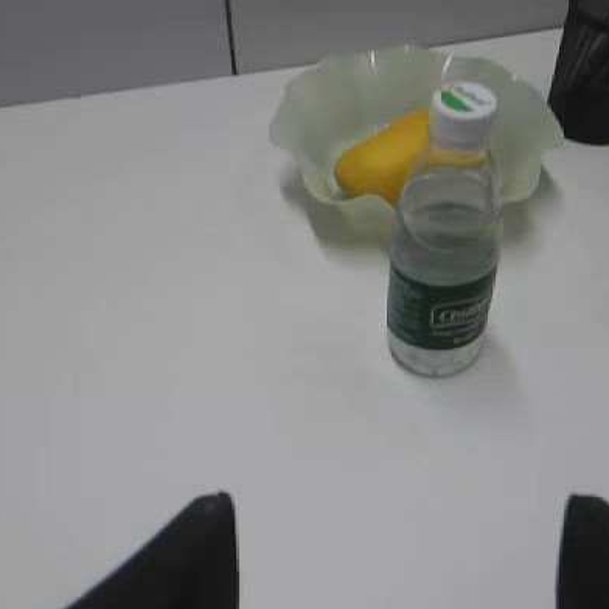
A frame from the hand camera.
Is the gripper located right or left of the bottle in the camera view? left
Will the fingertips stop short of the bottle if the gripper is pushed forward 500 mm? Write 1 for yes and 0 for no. 0
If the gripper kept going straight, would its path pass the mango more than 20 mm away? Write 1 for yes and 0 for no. 0
